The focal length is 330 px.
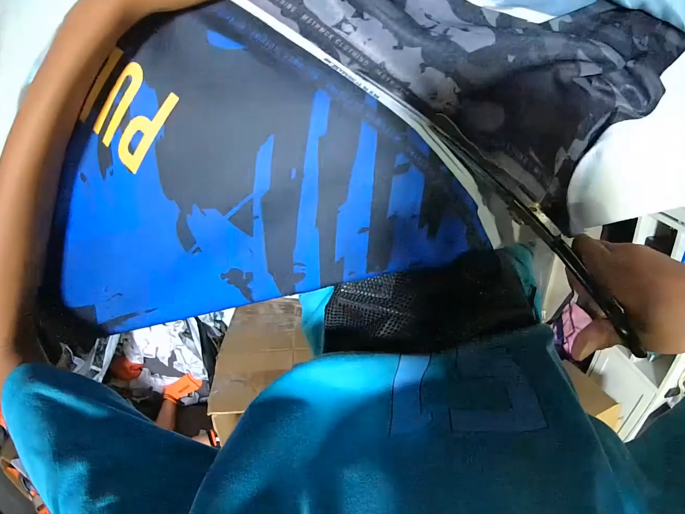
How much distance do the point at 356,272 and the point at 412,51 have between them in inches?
5.18

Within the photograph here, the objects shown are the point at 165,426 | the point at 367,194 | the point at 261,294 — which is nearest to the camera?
the point at 367,194

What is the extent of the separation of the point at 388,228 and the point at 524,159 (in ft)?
0.275

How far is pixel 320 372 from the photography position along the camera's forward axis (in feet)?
0.857

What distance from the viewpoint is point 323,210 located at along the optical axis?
0.567 ft

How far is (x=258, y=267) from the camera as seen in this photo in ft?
0.620

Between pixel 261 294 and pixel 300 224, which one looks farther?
pixel 261 294

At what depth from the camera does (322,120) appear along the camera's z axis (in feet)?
0.491

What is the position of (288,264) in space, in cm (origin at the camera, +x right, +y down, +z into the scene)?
(-3.2, 0.4, 18.9)

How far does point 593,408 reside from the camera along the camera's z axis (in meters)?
0.771

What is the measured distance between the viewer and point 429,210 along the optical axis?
18.0 centimetres

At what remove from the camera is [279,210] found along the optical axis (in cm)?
16.9

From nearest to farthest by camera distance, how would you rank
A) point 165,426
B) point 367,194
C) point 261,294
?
point 367,194 < point 261,294 < point 165,426

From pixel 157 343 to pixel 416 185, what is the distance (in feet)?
4.099

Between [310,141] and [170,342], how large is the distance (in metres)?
1.189

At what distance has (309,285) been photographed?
7.80 inches

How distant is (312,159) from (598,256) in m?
0.177

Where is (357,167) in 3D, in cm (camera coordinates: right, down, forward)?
(0.7, -4.6, 16.3)

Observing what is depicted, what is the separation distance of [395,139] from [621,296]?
15.8 cm

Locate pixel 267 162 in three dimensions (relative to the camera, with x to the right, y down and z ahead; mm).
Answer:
(-39, -47, 155)

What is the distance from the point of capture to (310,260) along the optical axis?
7.41 inches
